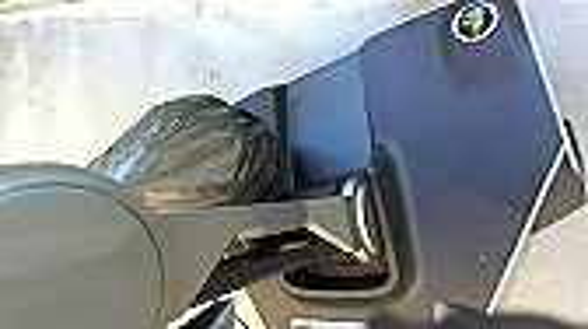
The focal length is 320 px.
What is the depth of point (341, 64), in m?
0.550
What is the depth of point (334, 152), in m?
0.558
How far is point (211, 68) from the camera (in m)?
1.153
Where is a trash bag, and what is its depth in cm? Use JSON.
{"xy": [194, 159], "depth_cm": 46.2}
